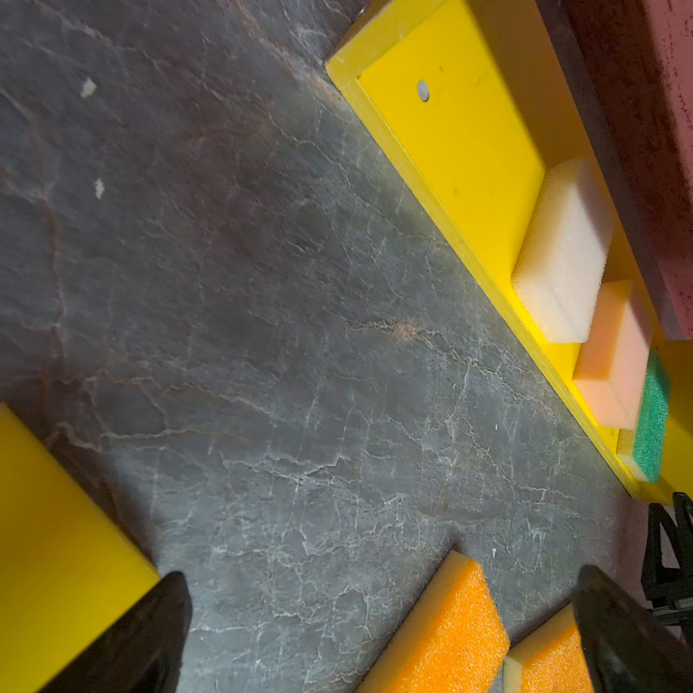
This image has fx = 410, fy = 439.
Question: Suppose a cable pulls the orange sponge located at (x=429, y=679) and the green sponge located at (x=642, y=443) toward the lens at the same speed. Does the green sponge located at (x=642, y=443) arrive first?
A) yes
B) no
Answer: B

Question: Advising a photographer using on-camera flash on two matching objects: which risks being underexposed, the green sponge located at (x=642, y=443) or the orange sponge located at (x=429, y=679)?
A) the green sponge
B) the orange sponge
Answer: A

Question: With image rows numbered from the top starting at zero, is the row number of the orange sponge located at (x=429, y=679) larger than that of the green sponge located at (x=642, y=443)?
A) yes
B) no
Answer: A

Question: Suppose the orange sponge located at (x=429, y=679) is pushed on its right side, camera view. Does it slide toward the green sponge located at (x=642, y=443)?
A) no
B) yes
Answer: A

